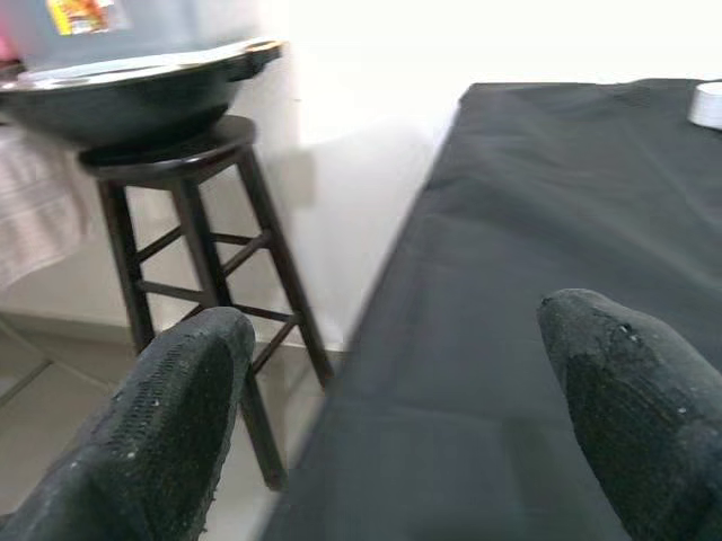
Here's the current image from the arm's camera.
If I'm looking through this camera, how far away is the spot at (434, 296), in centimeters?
Around 24.4 cm.
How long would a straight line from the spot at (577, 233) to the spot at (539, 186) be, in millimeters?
73 mm or so.
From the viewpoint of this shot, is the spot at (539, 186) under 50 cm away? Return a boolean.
true
